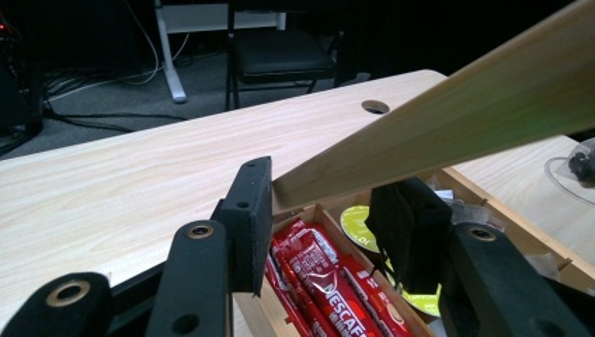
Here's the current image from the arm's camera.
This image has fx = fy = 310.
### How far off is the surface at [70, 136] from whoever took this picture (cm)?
140.2 cm.

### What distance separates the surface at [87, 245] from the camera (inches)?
11.3 in.

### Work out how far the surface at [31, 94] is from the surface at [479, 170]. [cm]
180.1 cm.

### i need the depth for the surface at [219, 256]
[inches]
2.5 in.

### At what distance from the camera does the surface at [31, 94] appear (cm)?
139.2 cm.

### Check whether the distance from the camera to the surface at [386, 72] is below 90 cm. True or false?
False.

